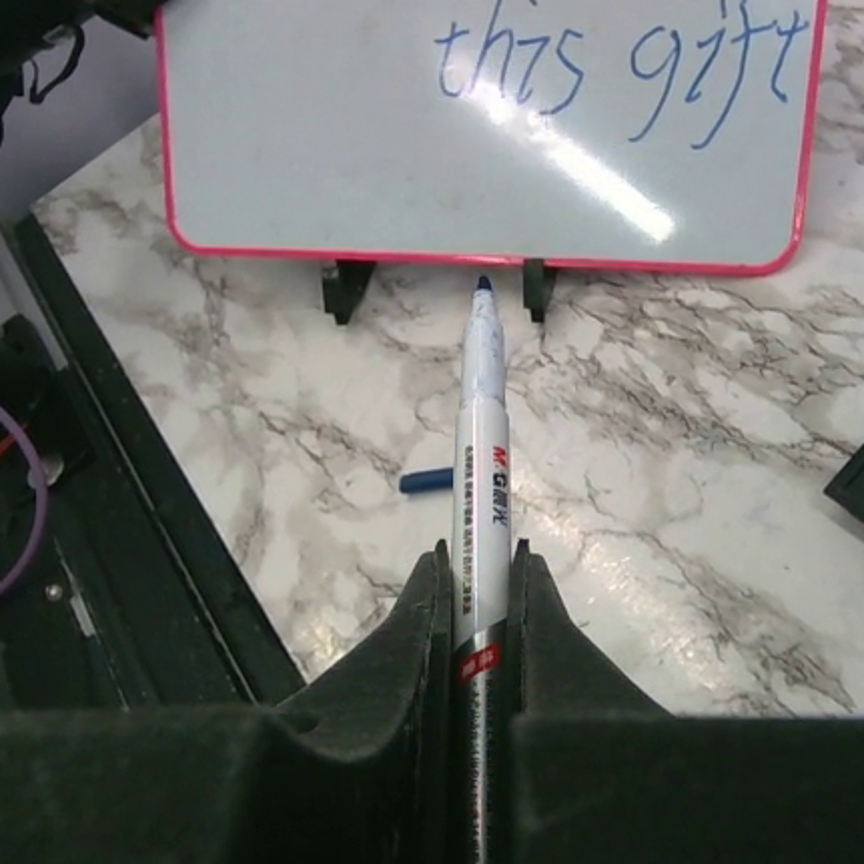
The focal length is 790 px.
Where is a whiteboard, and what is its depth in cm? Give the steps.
Position in the image: (488, 125)
Edge pixels: (165, 129), (810, 129)
Size in the image = 810 - 165 = 645 px
Physical size: about 40.9 cm
Distance = focal length * physical size / size in the image = 790 * 40.9 / 645 = 50.1 cm
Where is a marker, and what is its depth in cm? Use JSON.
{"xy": [480, 532], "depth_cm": 13.1}
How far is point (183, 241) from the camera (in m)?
0.531
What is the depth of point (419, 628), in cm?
10.1
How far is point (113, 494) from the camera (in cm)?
55.0
